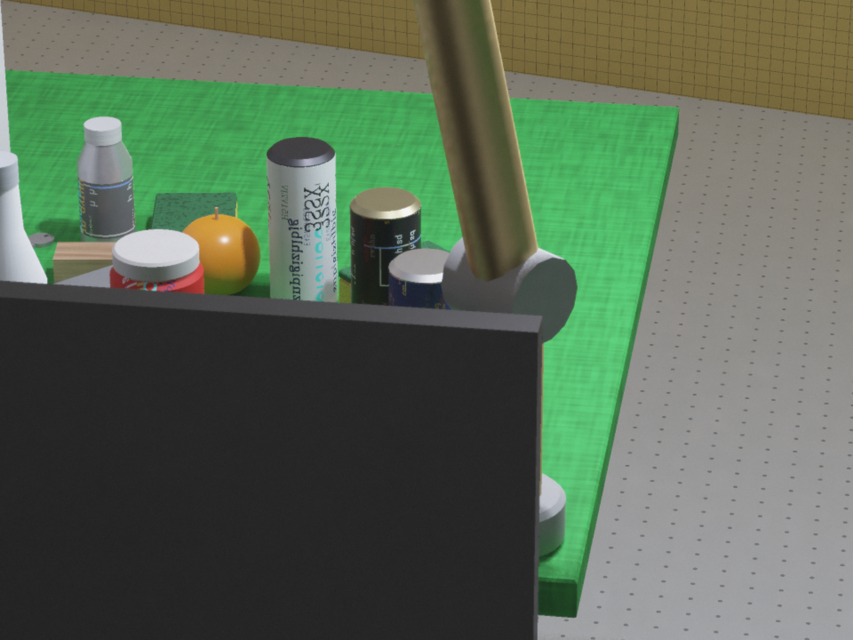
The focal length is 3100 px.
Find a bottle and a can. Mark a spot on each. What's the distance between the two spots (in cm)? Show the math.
Bottle: pixel (105, 183), depth ≈ 251.2 cm
Can: pixel (302, 220), depth ≈ 239.6 cm
Offset across the image ≈ 16.8 cm
Depth offset = 251.2 − 239.6 = 11.6 cm
Distance = √(offset across the image² + depth offset²) = √(16.8² + 11.6²) = 20.4 cm
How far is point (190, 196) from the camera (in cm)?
258.6
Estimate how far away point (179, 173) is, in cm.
269.2
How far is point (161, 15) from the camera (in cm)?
563.6
